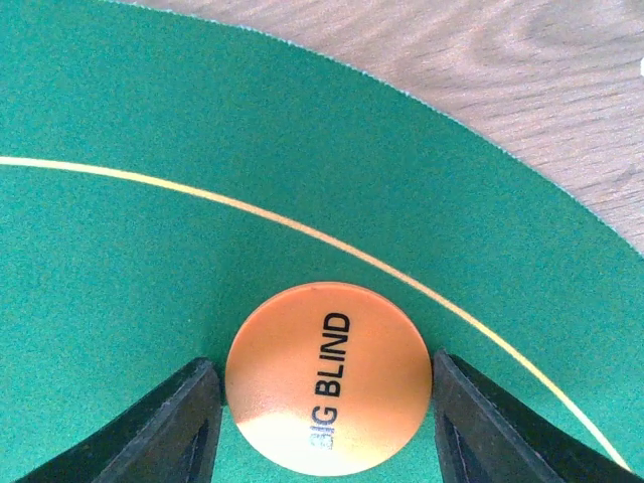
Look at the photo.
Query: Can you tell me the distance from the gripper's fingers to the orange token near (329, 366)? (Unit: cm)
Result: 0.7 cm
